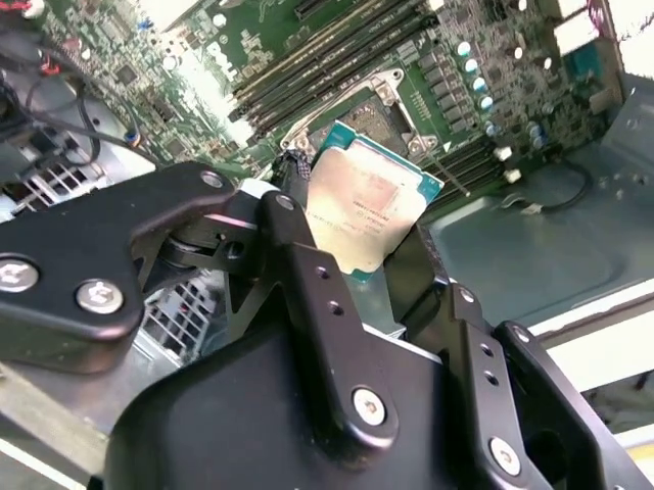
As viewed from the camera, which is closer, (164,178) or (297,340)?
(297,340)

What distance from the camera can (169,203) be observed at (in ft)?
0.301

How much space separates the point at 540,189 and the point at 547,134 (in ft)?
0.139

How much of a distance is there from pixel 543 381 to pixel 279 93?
24.8 cm

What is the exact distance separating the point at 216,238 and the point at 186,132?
0.231 m

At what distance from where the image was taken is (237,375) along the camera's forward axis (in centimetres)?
6.6

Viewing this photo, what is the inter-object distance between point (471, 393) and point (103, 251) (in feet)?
0.247

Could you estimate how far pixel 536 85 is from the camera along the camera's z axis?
28.2 cm

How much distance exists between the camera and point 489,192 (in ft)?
1.062

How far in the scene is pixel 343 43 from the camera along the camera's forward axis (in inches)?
10.58

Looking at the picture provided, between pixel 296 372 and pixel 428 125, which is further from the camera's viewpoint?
pixel 428 125

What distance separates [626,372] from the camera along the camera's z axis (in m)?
0.210

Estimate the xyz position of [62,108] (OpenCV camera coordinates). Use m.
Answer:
(-0.193, -0.098, 0.294)

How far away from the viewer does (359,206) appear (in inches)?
5.83

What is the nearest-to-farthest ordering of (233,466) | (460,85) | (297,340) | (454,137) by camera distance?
(233,466) → (297,340) → (460,85) → (454,137)

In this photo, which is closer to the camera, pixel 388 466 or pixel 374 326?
pixel 388 466

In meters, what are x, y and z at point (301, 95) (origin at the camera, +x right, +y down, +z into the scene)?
(-0.017, -0.104, 0.288)

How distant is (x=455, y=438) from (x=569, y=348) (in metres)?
0.165

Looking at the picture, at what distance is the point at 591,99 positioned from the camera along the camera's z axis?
26.2 cm

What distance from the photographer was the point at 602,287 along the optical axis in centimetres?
19.9

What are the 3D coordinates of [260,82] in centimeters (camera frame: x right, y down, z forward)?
(-4.6, -11.2, 28.2)

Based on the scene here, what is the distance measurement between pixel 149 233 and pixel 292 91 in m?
0.228

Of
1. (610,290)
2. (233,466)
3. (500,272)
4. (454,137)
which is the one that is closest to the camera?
(233,466)
